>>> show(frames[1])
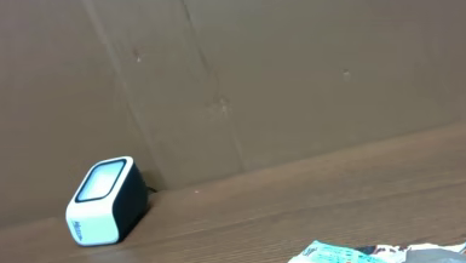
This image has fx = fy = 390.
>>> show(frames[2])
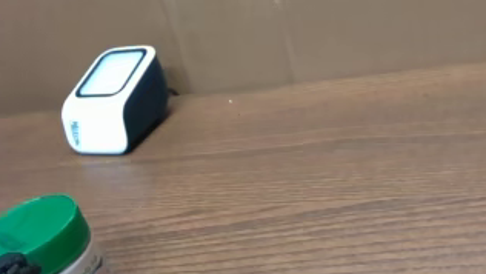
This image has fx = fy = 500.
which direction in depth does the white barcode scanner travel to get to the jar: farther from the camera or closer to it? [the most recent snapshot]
Closer
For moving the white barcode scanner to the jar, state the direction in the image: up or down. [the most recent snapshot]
Down
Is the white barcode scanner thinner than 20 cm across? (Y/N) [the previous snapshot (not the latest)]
Y
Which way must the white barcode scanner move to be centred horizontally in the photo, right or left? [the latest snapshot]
Right
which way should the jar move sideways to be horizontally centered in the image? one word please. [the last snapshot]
Right
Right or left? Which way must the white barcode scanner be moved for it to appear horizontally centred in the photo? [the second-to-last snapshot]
Right
